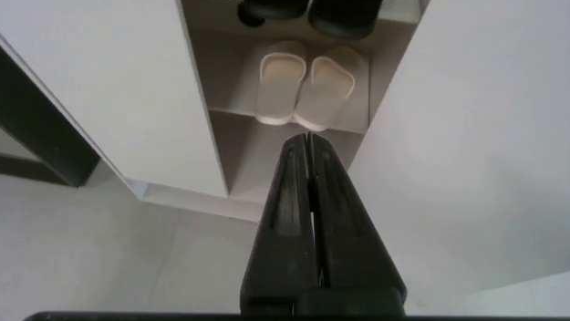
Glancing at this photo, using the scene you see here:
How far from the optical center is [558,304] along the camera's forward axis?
70.7 centimetres

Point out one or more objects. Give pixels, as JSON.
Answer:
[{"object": "cream slippers", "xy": [310, 82]}]

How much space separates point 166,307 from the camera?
2.315 ft

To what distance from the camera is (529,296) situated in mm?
719

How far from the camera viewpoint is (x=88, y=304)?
708 mm

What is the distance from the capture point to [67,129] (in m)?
0.760
